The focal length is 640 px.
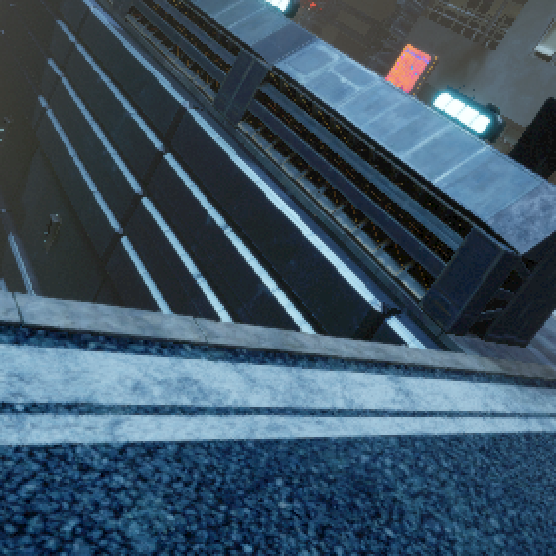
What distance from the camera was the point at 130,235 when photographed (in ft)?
39.5

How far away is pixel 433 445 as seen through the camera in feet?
15.8

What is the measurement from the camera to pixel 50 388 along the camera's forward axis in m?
3.20

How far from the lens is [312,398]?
4460 mm

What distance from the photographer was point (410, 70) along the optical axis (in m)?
24.0

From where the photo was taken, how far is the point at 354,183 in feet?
28.9

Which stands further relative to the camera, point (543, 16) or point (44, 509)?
point (543, 16)

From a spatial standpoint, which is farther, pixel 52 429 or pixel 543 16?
pixel 543 16

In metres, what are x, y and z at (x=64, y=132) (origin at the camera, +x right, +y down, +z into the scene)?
(-5.15, -3.57, 15.38)

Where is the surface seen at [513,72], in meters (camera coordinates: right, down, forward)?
(7.91, -6.92, 20.70)

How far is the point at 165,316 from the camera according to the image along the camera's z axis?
14.1 ft

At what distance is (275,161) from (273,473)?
7379 mm

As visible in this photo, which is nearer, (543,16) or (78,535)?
(78,535)

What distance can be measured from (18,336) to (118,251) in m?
9.02

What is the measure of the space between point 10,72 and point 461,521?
18805mm

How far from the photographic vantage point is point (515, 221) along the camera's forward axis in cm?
722

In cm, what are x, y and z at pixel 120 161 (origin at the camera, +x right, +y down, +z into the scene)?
(-320, -239, 1293)

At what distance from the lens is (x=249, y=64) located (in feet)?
35.7

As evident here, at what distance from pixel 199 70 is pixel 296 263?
5.75m

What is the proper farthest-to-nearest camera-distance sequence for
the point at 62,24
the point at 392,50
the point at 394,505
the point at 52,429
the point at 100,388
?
the point at 392,50, the point at 62,24, the point at 394,505, the point at 100,388, the point at 52,429

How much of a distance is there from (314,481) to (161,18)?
484 inches

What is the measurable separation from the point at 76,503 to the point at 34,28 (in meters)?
18.4

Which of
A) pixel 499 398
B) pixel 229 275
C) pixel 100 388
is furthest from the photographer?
pixel 229 275
